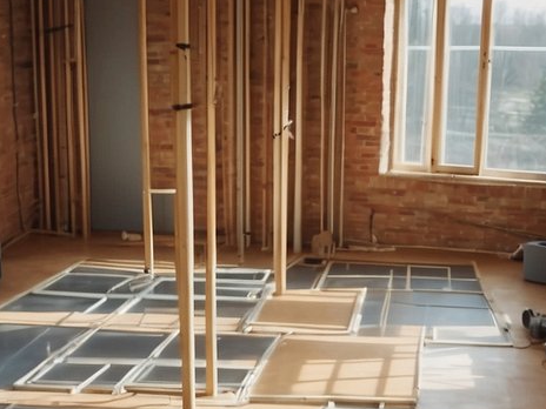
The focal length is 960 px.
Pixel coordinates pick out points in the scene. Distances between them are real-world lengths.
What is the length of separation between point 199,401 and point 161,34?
5.31m

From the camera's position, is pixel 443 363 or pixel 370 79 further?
pixel 370 79

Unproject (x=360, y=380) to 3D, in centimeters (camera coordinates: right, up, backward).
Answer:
(60, -122, -664)

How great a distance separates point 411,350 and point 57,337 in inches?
110

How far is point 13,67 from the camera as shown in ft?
35.2

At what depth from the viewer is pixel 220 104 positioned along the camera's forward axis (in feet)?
34.6

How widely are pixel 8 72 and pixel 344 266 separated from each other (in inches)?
169

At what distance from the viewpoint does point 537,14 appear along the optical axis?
9.85 metres

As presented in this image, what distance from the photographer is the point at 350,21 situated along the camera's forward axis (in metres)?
10.2

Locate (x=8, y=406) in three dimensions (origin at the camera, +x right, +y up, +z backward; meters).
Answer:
(-1.75, -1.34, -6.22)

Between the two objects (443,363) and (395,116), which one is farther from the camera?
(395,116)

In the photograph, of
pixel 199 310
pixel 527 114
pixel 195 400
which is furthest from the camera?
pixel 527 114

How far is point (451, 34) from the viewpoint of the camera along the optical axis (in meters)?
10.2

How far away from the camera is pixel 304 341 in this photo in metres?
7.45

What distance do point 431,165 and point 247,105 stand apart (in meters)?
2.09

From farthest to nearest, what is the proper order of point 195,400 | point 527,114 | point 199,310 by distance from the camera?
point 527,114
point 199,310
point 195,400

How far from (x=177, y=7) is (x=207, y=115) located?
0.82m

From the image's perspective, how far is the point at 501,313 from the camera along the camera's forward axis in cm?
830

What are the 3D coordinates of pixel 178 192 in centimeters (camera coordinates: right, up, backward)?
(-54, 7, -547)

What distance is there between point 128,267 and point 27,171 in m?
2.19

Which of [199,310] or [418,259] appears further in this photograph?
[418,259]

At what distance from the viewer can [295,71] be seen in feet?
30.6

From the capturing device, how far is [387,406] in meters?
6.23
